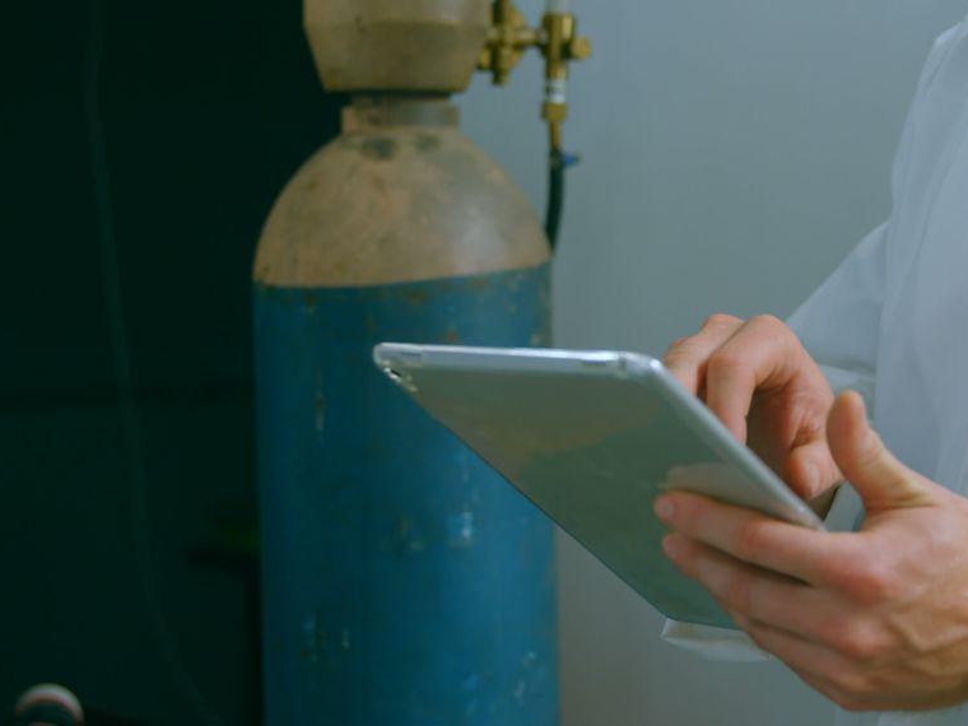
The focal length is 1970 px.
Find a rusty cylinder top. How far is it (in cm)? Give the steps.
Location: (398, 204)
Edges: (265, 223), (521, 192)
Size in the image = sqrt((521 - 265)^2 + (223 - 192)^2) = 258 px
Physical size ≈ 19.3 cm
Distance = focal length * physical size / size in the image = 1970 * 19.3 / 258 = 147.4 cm
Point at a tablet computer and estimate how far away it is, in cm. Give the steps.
Location: (596, 451)
Edges: (382, 344), (819, 525)
Size in the image = sqrt((819 - 382)^2 + (525 - 344)^2) = 473 px
Physical size ≈ 20.7 cm
Distance = focal length * physical size / size in the image = 1970 * 20.7 / 473 = 86.2 cm
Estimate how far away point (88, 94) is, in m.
2.068
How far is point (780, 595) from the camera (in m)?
0.875
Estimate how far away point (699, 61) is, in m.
1.765
